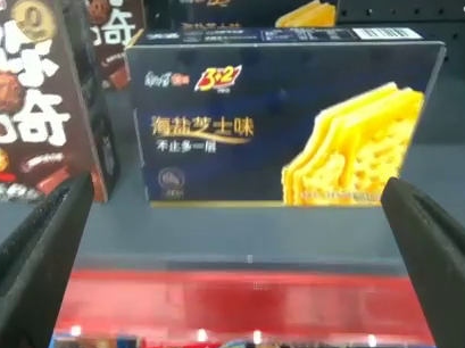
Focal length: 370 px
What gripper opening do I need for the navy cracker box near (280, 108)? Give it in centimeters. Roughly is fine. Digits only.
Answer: 11
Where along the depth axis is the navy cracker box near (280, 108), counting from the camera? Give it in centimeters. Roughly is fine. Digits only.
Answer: 21
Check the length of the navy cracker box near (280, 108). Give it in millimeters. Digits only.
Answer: 163
